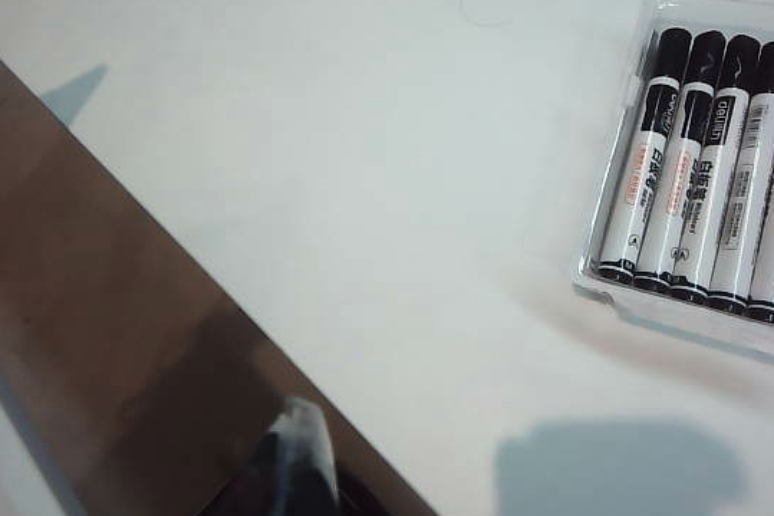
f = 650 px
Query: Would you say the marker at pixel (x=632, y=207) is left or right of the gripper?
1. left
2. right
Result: 2.
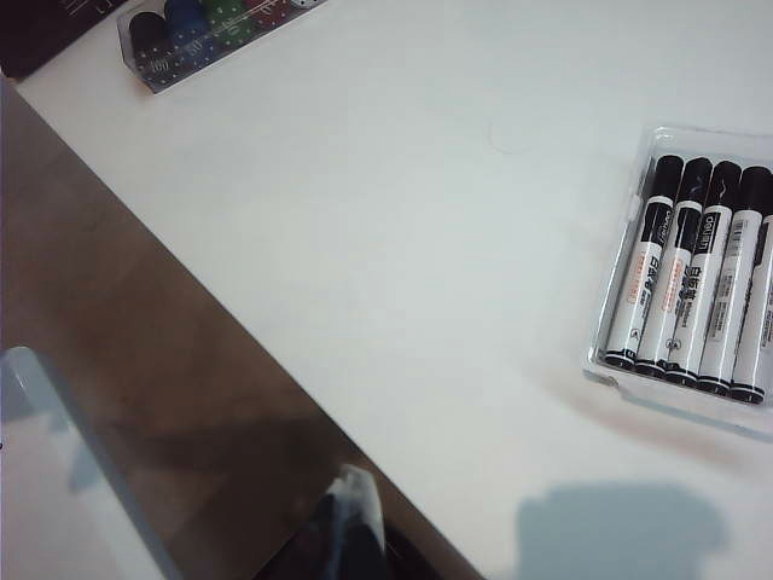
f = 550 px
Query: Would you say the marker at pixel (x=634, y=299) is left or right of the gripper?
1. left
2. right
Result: 2.
